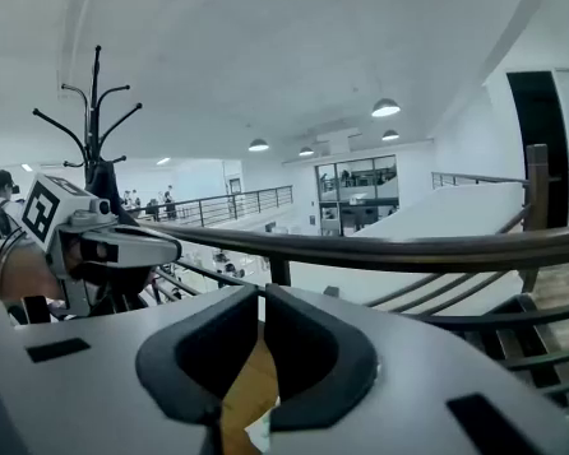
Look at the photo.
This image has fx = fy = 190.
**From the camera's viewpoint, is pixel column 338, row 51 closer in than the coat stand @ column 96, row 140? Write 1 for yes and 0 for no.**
0

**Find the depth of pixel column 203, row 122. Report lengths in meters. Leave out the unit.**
4.09

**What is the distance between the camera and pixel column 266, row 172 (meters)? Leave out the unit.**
6.10

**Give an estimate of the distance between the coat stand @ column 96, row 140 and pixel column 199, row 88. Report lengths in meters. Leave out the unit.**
3.82

